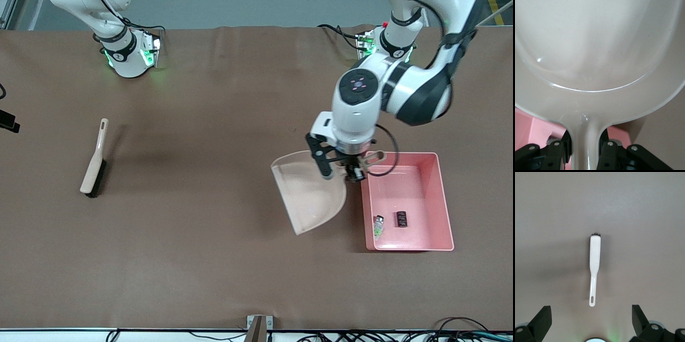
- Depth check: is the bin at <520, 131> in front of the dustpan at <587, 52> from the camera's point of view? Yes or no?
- no
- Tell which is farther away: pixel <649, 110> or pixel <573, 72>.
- Probably pixel <573, 72>.
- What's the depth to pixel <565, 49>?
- About 0.184 m.
